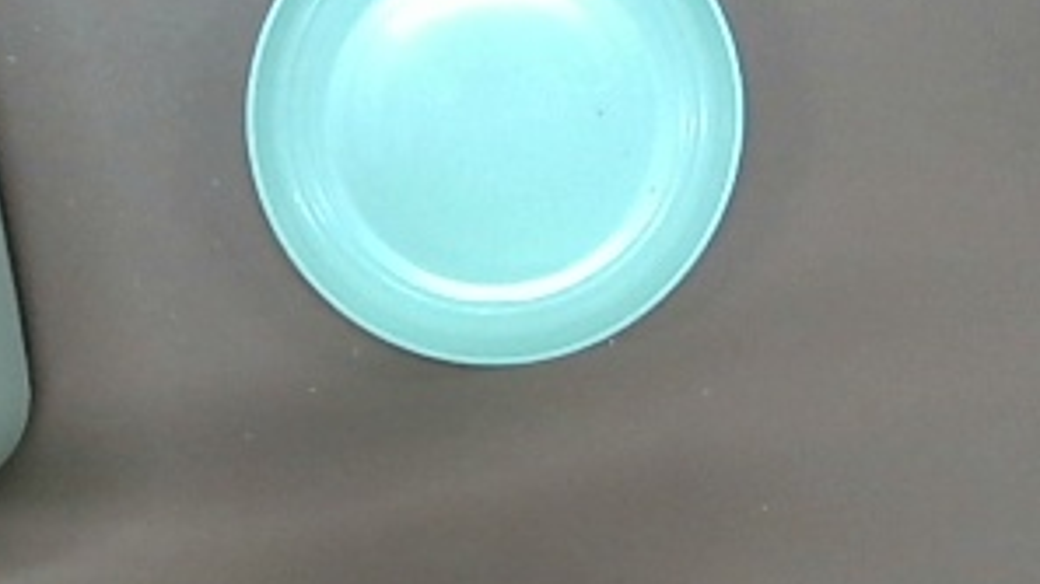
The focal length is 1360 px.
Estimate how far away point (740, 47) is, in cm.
56.3
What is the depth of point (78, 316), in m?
0.573
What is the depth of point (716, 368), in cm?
58.7
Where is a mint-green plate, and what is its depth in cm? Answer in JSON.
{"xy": [498, 78], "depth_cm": 55.7}
